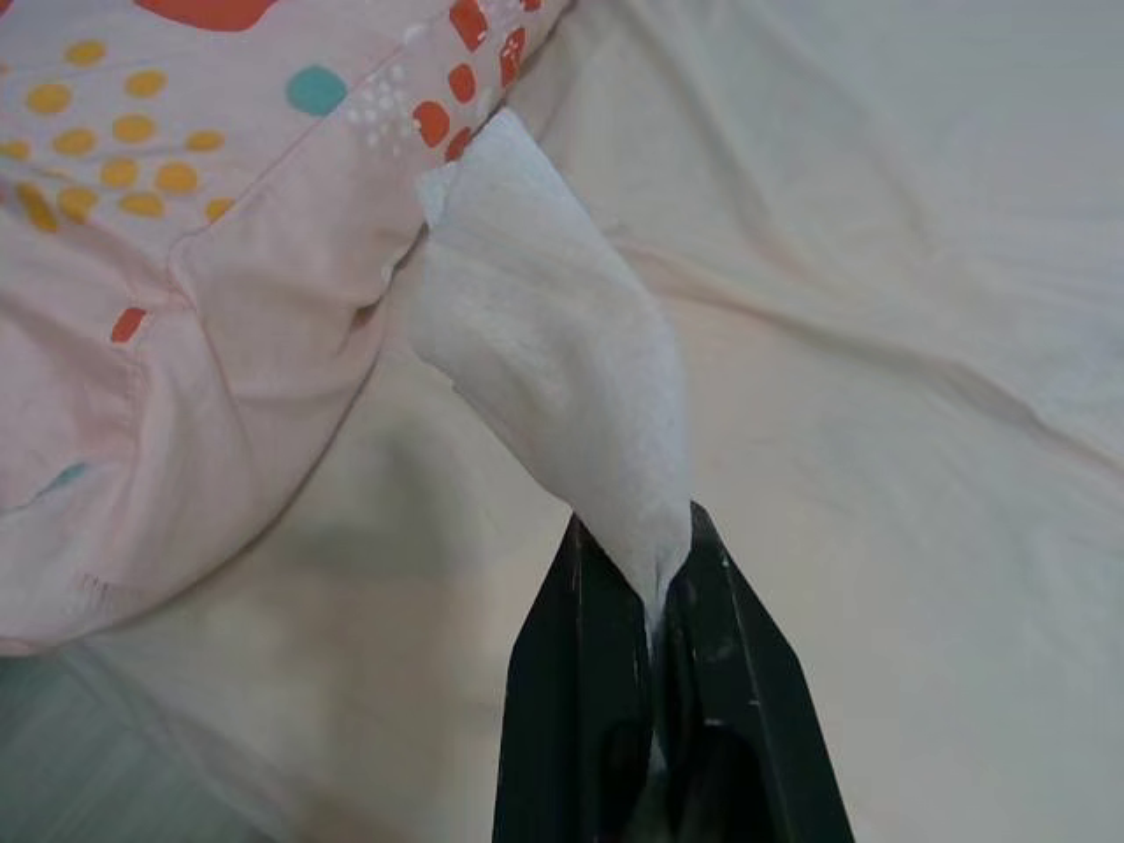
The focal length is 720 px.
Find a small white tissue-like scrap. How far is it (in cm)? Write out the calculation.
Position in the image: (533, 315)
Endpoints: (492, 429), (657, 304)
Size in pixels = √((657 - 492)² + (429 - 304)²) = 207 px
Physical size ≈ 2.6 cm
Distance from the camera = focal length × physical size / size in pixels = 720 × 2.6 / 207 = 9.0 cm
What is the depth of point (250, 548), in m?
0.354
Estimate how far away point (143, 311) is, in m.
0.255
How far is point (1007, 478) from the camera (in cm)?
38.2
